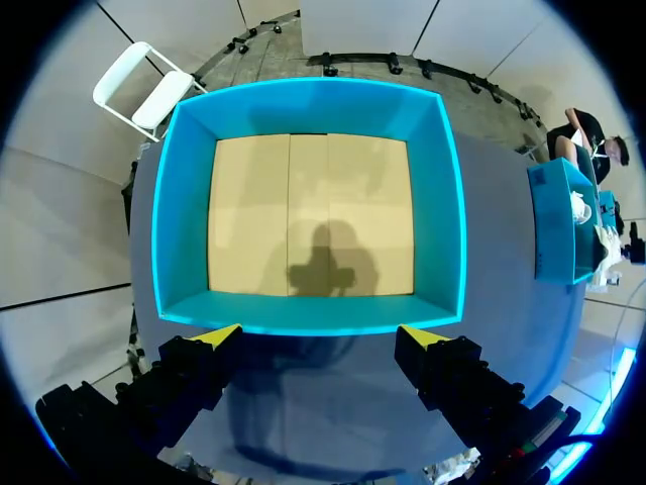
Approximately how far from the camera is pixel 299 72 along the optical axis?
1121mm

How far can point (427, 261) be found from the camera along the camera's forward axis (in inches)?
11.49

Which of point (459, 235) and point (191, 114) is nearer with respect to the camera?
point (459, 235)

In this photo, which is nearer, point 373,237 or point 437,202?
point 437,202

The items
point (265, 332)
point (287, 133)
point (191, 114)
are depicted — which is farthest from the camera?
point (287, 133)

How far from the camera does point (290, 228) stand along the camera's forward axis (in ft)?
1.109

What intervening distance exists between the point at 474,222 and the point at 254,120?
1.461 feet

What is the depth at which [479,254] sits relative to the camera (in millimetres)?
346

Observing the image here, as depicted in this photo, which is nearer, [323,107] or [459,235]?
[459,235]

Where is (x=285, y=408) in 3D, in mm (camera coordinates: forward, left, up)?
(343, 74, -330)

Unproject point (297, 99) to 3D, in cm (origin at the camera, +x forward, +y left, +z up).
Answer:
(24.2, 3.3, 20.4)

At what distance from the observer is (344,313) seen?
252 millimetres

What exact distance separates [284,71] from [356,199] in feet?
4.755

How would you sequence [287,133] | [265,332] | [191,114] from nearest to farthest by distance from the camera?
[265,332] < [191,114] < [287,133]

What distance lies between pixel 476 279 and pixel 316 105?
0.428m

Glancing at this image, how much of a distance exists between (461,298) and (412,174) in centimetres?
22.5

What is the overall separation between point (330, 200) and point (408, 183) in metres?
0.142

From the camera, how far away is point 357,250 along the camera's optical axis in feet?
1.113

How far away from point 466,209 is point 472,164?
0.110 metres

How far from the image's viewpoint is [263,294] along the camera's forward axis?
0.338 meters

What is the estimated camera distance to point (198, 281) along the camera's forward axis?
30.5cm

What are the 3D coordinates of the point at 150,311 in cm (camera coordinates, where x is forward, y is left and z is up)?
(34.0, 37.1, -13.9)

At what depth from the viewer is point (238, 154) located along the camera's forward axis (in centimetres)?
33.5
